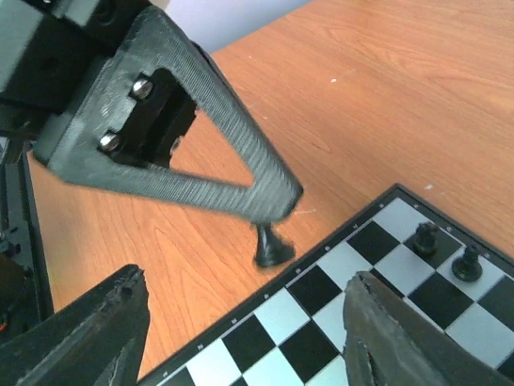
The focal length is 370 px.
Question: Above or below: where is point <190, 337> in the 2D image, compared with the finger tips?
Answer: below

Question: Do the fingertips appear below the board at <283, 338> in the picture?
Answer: no

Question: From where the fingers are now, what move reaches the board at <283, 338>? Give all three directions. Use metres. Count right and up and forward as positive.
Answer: (0.026, -0.169, 0.108)

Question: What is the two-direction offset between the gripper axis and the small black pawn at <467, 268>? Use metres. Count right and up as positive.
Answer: (0.155, -0.117)

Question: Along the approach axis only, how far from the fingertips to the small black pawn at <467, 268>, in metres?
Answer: 0.126

